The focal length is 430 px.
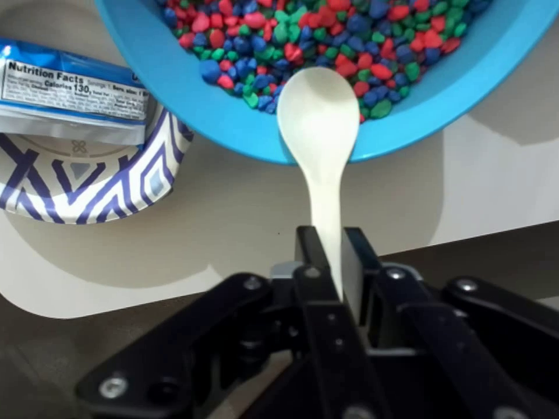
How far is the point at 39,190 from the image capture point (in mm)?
247

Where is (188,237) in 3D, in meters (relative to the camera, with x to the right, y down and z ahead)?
(-0.068, 0.020, 0.312)

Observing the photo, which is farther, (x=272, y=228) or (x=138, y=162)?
(x=272, y=228)

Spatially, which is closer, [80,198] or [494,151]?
[80,198]

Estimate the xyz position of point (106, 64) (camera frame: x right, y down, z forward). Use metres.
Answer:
(-0.090, -0.076, 0.218)

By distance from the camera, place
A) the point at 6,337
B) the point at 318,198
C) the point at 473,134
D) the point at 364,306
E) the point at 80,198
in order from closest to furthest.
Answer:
1. the point at 364,306
2. the point at 318,198
3. the point at 80,198
4. the point at 473,134
5. the point at 6,337

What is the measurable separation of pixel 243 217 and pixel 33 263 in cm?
16.9

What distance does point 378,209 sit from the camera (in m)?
0.309

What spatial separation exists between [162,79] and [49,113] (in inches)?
2.92

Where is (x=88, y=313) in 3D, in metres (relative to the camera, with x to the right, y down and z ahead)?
(-0.164, 0.089, 0.357)

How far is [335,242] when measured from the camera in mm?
177

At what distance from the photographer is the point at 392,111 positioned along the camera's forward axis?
210 millimetres

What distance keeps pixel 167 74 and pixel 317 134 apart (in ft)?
0.230

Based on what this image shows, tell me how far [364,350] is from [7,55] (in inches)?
8.23

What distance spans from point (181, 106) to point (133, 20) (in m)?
0.038

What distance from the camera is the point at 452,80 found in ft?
0.646

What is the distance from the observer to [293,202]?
29.8cm

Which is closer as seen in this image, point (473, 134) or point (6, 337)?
point (473, 134)

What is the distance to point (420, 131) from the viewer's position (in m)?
0.197

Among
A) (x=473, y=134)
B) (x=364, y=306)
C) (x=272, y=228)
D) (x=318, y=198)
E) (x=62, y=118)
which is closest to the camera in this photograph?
(x=364, y=306)

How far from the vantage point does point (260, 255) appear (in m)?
0.328

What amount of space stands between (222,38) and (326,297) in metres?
0.135

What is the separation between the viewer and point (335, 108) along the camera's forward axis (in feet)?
0.650
